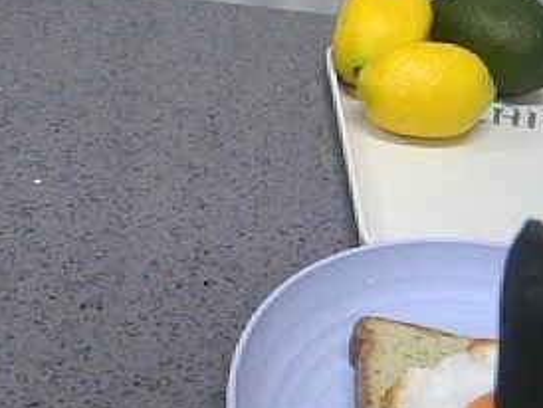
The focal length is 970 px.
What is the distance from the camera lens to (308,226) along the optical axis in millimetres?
486

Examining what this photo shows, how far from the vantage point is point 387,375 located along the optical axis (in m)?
0.37

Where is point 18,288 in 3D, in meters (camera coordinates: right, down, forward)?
(-0.108, 0.036, 0.415)

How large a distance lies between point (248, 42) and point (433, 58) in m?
0.16

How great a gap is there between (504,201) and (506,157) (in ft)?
0.16

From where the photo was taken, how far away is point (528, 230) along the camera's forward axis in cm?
10.8

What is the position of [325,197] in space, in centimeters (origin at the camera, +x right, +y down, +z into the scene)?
(2.8, -0.4, 51.1)

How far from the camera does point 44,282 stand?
0.42 m

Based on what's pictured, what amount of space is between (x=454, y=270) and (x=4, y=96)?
27.8 centimetres

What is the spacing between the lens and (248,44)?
0.66 m

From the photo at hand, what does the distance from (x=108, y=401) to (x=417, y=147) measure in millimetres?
271

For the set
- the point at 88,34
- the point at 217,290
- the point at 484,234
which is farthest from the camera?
the point at 88,34

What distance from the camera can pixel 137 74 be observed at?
60.2 centimetres

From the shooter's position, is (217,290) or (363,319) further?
(217,290)

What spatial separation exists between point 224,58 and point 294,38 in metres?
0.07

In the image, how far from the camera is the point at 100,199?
0.48 m

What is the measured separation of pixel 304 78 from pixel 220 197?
0.16 meters

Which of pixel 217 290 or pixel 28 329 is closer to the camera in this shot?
pixel 28 329

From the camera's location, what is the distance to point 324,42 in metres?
0.68

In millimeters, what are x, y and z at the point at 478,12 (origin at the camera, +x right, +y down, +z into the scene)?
(127, -118, 601)

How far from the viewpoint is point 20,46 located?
61.1 cm

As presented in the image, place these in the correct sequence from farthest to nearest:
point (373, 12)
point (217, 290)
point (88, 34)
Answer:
point (88, 34), point (373, 12), point (217, 290)

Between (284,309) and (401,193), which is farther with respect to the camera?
(401,193)
